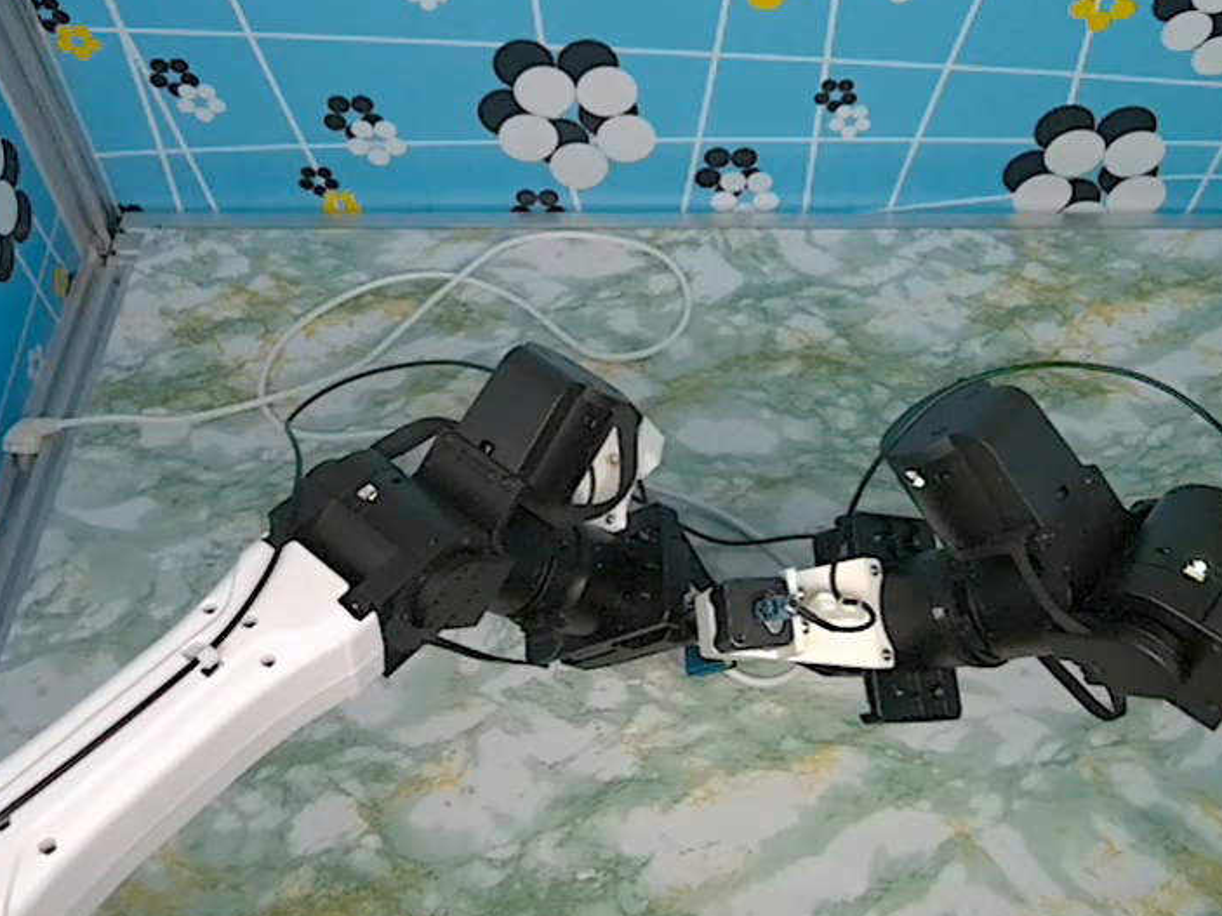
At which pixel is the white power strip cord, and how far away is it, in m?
(23, 438), 1.085 m
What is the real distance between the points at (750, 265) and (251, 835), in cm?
64.1
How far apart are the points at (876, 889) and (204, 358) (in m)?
0.699
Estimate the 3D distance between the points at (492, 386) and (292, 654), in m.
0.153
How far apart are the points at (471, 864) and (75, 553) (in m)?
0.408
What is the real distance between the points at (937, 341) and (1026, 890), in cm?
46.9
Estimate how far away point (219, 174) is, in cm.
123.2
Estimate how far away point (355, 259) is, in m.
1.202
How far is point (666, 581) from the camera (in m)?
0.636
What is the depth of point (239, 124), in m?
1.182
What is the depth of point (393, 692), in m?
0.937
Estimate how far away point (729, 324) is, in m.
1.150
